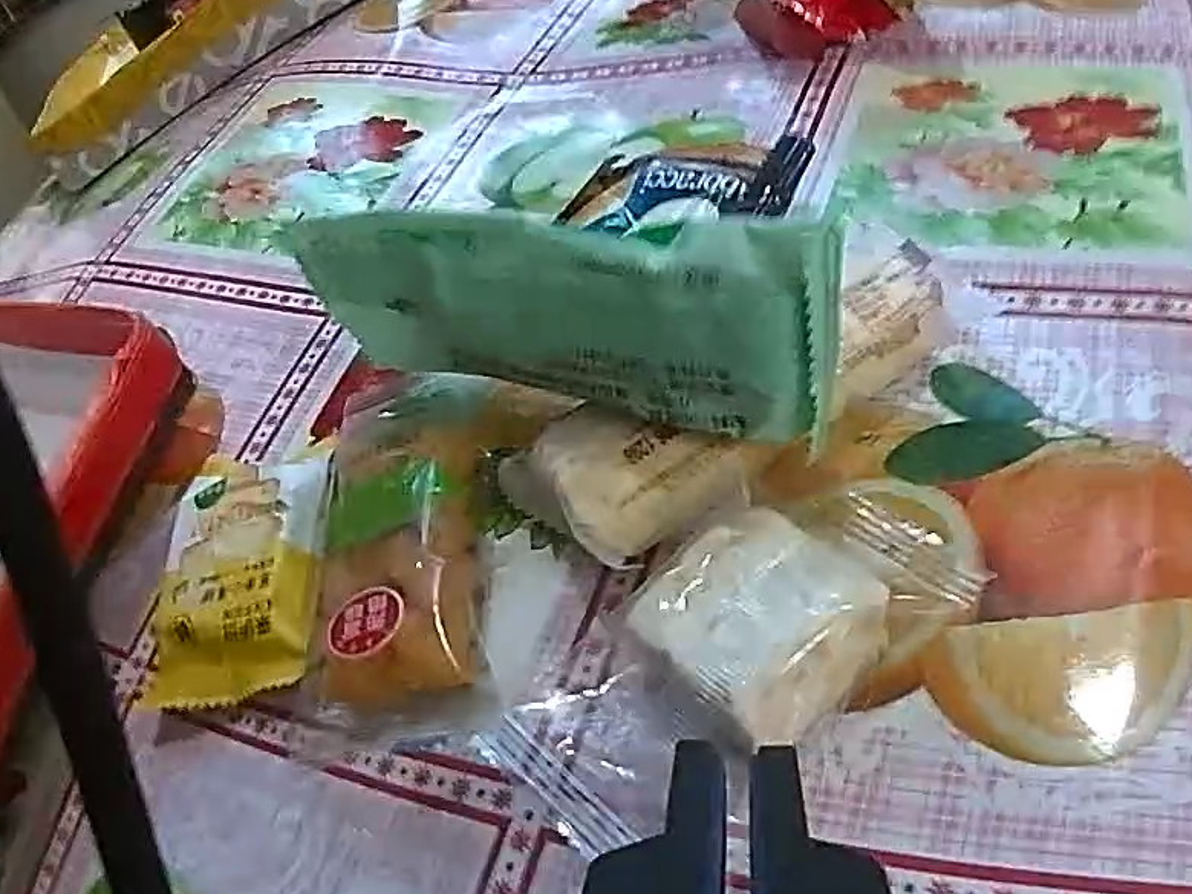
Q1. How wide is the pale wrapped cake at 762,625 where the fingers would close on it, in centimeters? No need to be exact. Number only.
A1. 4

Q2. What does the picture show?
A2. Several wrapped snacks lie on a tablecloth printed with fruit and flowers, with a dark two-fingered gripper at the bottom edge.

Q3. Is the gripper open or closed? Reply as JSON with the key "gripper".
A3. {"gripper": "nearly closed"}

Q4. Of the green packet at 579,319 and the object at 211,13, which one is farther from the camera?
A4. object at 211,13

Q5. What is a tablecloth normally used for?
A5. It is used to cover and protect or decorate a table.

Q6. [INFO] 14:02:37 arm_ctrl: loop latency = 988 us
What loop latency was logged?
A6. 988 us

